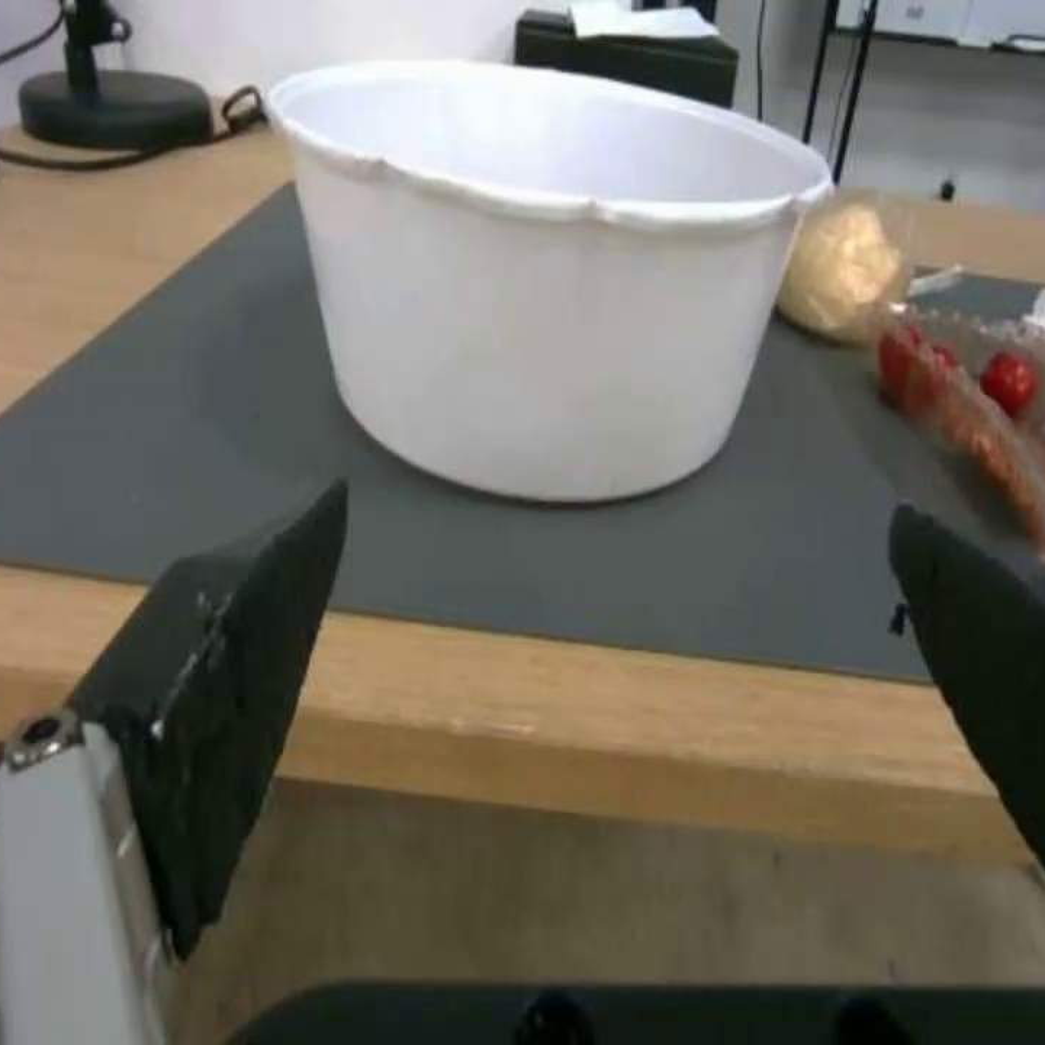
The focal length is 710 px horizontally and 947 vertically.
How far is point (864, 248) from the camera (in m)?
0.405
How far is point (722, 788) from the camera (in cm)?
20.8
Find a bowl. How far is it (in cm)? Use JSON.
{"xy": [546, 277], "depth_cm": 22.1}
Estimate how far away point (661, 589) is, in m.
0.249
